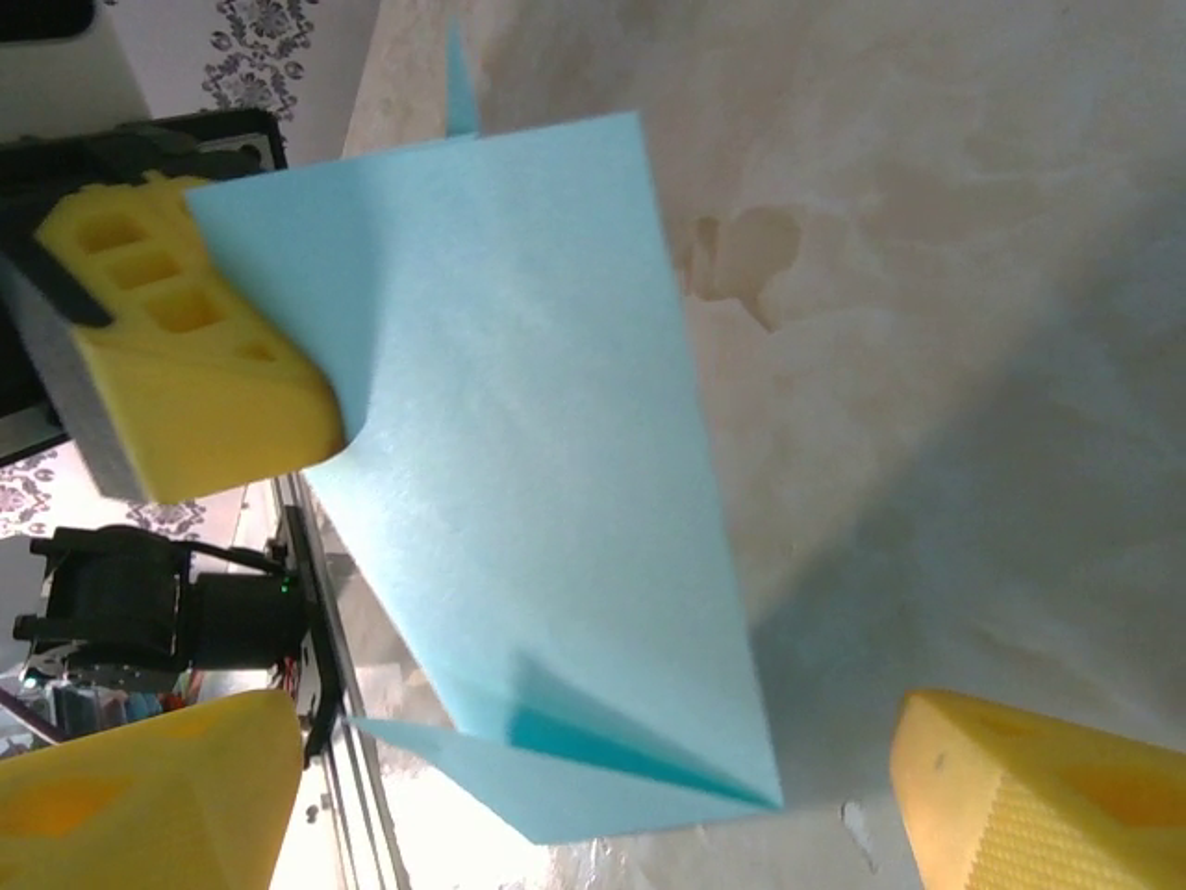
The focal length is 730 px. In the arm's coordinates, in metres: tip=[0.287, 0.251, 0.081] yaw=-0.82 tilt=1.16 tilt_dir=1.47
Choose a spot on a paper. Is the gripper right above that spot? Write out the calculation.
Paper: pixel (479, 292)
Going straight down, the gripper lands at: (725, 722)
Gap right in the image ~ 0.011 m, ignoring height (the point only appears left of the landing spot because of the viewpoint)
Gap up in the image ~ 0.050 m
Image right, in the arm's axes = (cos(yaw), sin(yaw)) = (cos(-0.82), sin(-0.82)) = (0.682, -0.731)
Image up, in the arm's axes = (-sin(yaw), cos(yaw)) = (0.731, 0.682)
Move = gap right * image right + gap up * image up = 0.011 * (0.682, -0.731) + 0.050 * (0.731, 0.682) = (0.044, 0.026) m
Goal = tip + move = (0.287, 0.251) + (0.044, 0.026) = (0.331, 0.277) m
Distance to move = sqrt(0.044**2 + 0.026**2) = 0.051 m
Lined up (within 0.02 m)? 0.051 >= 0.02, so no
